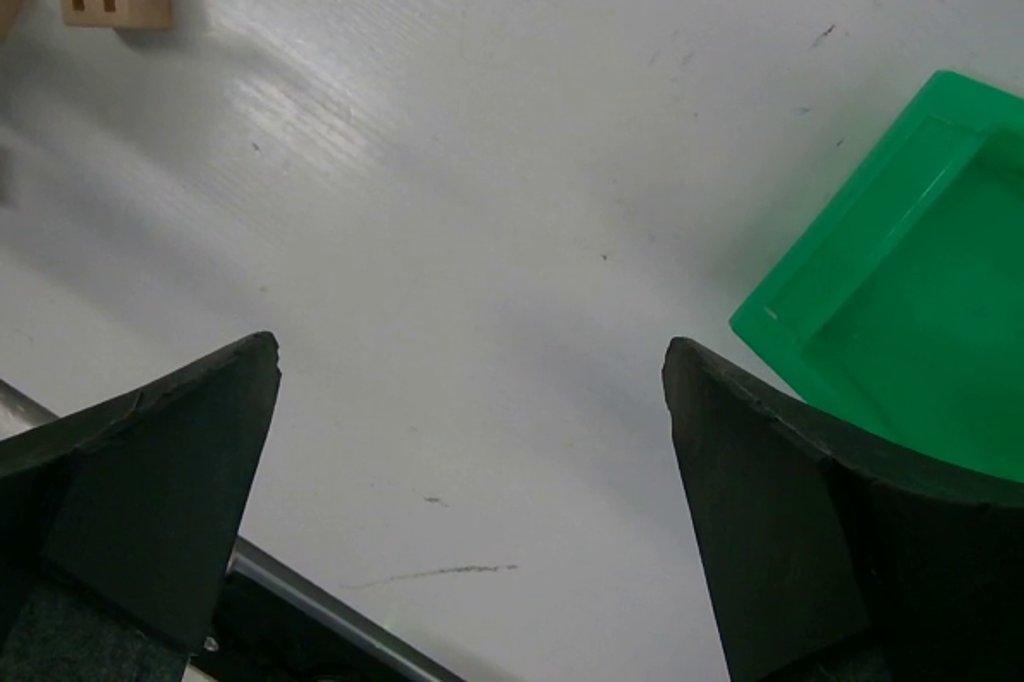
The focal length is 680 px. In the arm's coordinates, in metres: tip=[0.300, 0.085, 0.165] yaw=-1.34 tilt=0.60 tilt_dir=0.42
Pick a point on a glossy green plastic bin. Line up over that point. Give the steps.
Glossy green plastic bin: pixel (892, 304)
Where the gripper would land: (529, 208)
Error right in the image ~ 0.156 m
Error up in the image ~ -0.039 m
Image right, in the arm's axes = (cos(yaw), sin(yaw)) = (cos(-1.34), sin(-1.34)) = (0.229, -0.973)
Image up, in the arm's axes = (-sin(yaw), cos(yaw)) = (0.973, 0.229)
Move = error right * image right + error up * image up = 0.156 * (0.229, -0.973) + (-0.039) * (0.973, 0.229) = (-0.002, -0.161) m
New position = tip + move = (0.300, 0.085) + (-0.002, -0.161) = (0.298, -0.076) m
Length of the move = sqrt((-0.002)**2 + (-0.161)**2) = 0.161 m
Already lined up (within 0.02 m)? 0.161 >= 0.02, so no
